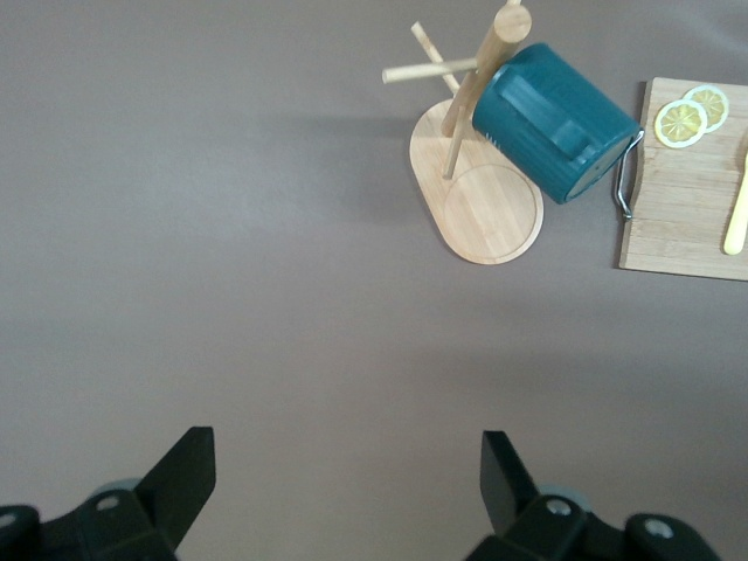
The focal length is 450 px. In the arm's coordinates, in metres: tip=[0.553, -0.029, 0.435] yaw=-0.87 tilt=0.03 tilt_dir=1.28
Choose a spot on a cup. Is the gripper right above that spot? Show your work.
Cup: pixel (555, 123)
Going straight down, the gripper lands at: (375, 310)
Offset right in the picture ≈ 0.131 m
Offset up in the picture ≈ 0.162 m
Picture right, in the arm's axes = (cos(yaw), sin(yaw)) = (cos(-0.87), sin(-0.87)) = (0.645, -0.764)
Picture up, in the arm's axes = (-sin(yaw), cos(yaw)) = (0.764, 0.645)
Move = offset right × picture right + offset up × picture up = 0.131 × (0.645, -0.764) + 0.162 × (0.764, 0.645) = (0.208, 0.004) m
New position = tip + move = (0.553, -0.029) + (0.208, 0.004) = (0.761, -0.025) m
Distance to move = √(0.208² + 0.004²) = 0.208 m
Lined up (within 0.02 m)? 0.208 ≥ 0.02, so no
